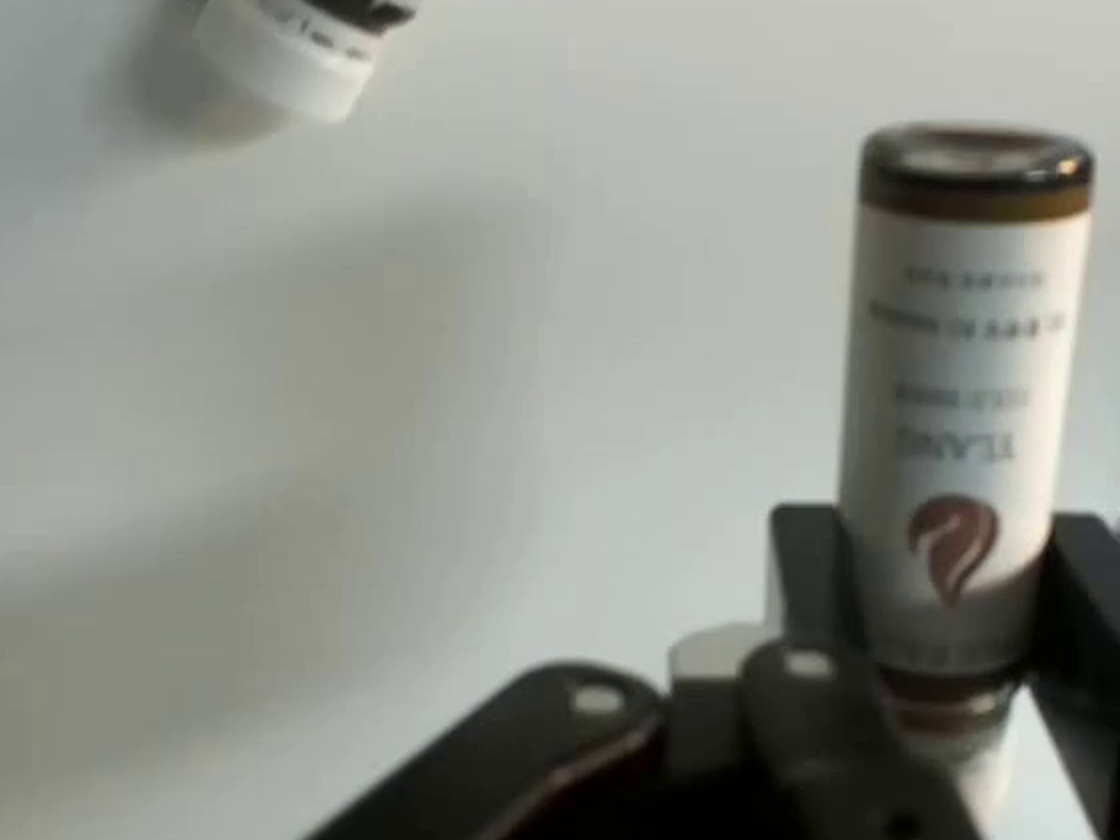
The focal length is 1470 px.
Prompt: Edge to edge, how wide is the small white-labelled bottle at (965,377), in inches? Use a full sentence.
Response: Side to side, the width of the small white-labelled bottle at (965,377) is about 1 in.

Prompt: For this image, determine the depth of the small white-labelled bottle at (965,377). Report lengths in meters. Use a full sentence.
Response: Along the camera's viewing axis, the small white-labelled bottle at (965,377) is 0.15 m out.

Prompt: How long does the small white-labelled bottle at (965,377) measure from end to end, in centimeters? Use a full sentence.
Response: Tip to tip, the small white-labelled bottle at (965,377) measures about 7 cm.

